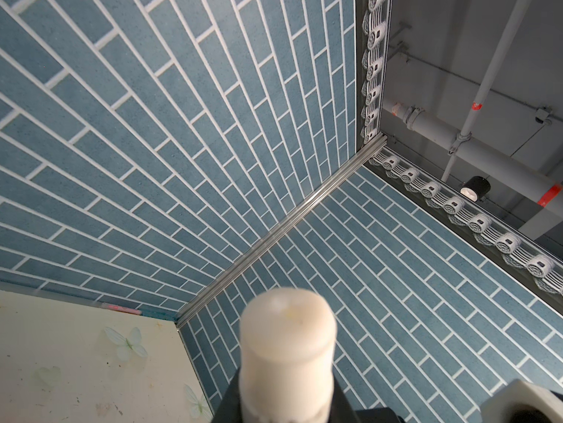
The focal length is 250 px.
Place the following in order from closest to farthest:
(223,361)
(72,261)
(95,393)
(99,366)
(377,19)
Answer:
(95,393)
(99,366)
(72,261)
(377,19)
(223,361)

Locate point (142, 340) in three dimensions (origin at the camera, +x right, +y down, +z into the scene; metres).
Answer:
(-0.352, 0.305, 0.612)

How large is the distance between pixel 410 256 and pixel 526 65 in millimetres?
2649

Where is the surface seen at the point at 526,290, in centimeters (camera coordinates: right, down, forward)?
(61.6, 18.7, 61.6)

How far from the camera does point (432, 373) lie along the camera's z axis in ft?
1.947

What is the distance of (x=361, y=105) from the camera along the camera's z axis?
0.764m

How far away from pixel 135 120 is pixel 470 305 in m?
0.848

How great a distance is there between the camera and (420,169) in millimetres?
843

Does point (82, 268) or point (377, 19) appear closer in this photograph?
point (82, 268)

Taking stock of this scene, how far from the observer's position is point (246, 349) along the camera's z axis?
0.185 ft

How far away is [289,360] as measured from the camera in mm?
52

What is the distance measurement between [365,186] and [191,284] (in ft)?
2.148

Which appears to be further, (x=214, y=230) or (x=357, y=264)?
(x=357, y=264)

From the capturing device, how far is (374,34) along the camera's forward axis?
625mm

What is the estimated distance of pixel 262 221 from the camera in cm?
81.5

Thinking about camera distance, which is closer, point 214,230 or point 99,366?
point 99,366

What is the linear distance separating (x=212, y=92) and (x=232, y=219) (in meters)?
0.333

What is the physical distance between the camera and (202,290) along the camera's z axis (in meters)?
0.842

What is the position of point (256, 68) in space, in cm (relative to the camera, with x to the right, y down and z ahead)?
(-4.9, -25.4, 50.2)

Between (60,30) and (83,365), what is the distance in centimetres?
49.6

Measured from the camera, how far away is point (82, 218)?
0.470m

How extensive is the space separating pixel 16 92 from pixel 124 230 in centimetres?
27.4

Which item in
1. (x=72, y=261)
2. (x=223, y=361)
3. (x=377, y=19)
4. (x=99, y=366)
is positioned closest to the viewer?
(x=99, y=366)
